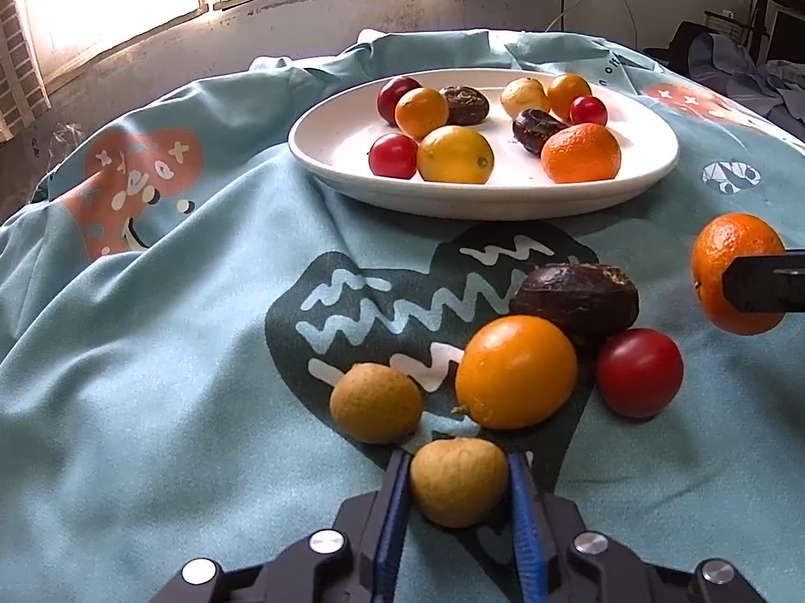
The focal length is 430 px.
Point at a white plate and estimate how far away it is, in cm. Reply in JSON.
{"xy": [331, 141], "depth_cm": 26.3}
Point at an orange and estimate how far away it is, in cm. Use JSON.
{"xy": [516, 372], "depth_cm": 12.6}
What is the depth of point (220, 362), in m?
0.146
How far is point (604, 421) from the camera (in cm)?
14.2
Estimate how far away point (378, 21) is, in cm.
80.4
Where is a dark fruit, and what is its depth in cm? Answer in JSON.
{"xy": [639, 369], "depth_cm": 12.9}
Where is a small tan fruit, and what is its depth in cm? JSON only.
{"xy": [458, 478], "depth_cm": 10.8}
